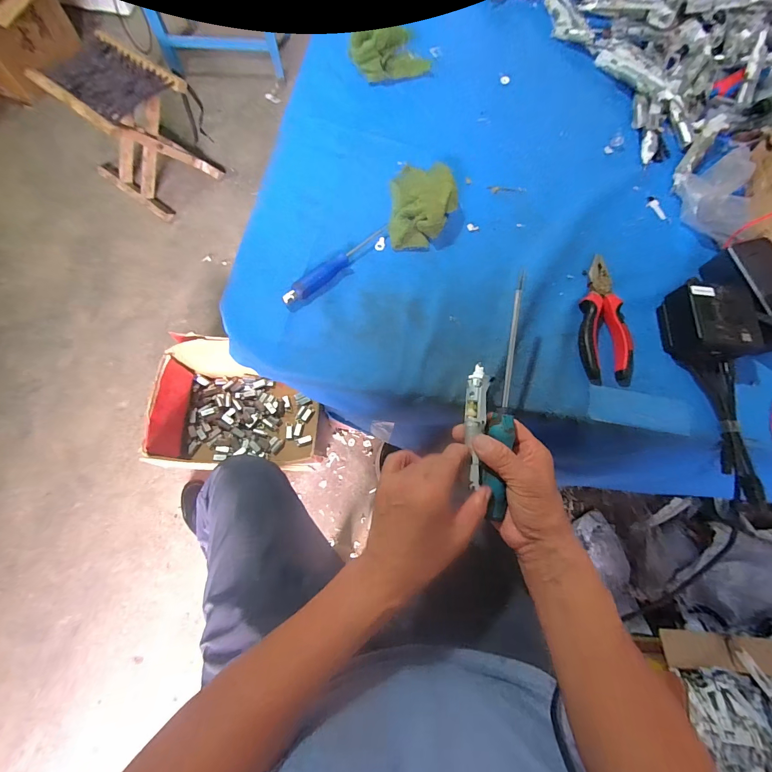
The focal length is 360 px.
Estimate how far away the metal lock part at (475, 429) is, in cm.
35.0
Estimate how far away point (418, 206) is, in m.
0.435
